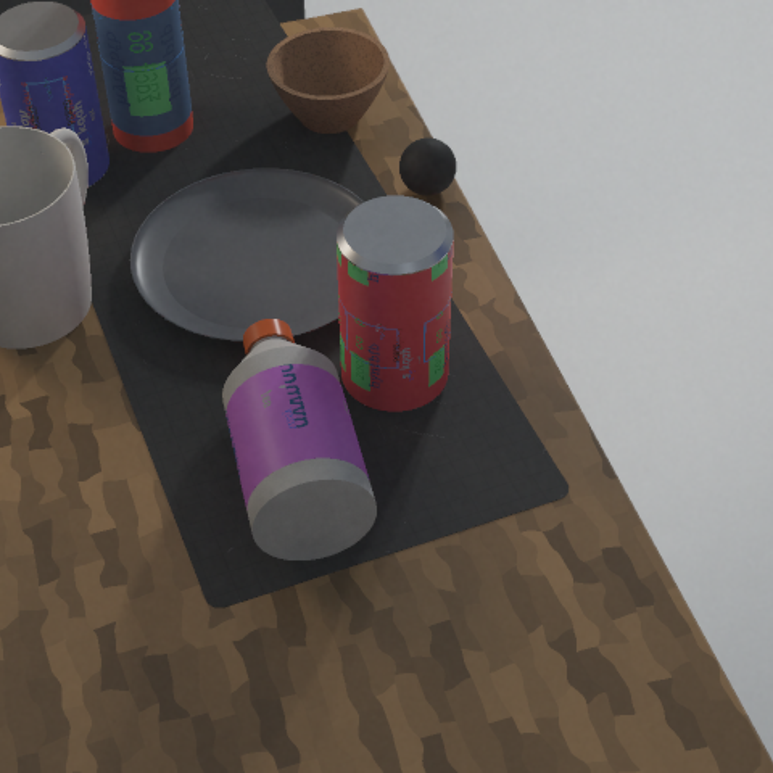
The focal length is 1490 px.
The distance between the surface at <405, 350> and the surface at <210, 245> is 20.7 cm.
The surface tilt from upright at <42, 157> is 1°.
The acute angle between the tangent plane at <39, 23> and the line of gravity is 90°.
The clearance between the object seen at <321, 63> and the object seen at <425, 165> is 5.1 cm.
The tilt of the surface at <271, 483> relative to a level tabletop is 37°.
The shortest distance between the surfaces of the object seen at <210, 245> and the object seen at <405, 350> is 2.0 cm.
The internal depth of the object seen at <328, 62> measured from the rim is 4.4 cm.
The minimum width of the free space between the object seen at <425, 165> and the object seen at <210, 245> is 3.3 cm.
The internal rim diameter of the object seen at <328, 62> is 8.0 cm.
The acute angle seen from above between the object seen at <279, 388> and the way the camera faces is 13°.
